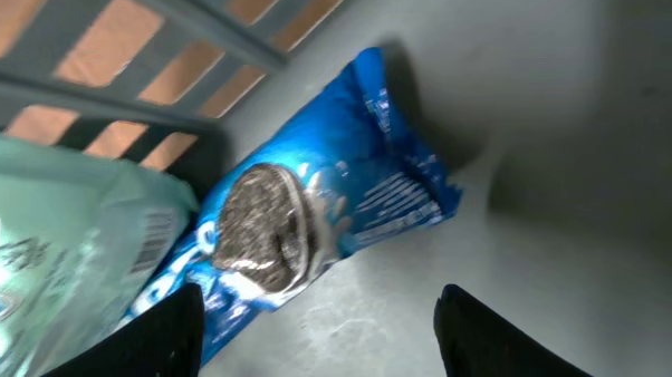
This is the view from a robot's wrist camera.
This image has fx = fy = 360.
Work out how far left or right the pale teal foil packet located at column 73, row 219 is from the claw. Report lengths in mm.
Around 67 mm to the left.
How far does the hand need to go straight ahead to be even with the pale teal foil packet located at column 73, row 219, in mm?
Looks like 14 mm.
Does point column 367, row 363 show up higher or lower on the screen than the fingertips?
In the picture, point column 367, row 363 appears lower than the fingertips.
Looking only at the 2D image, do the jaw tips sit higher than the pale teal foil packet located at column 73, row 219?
No.
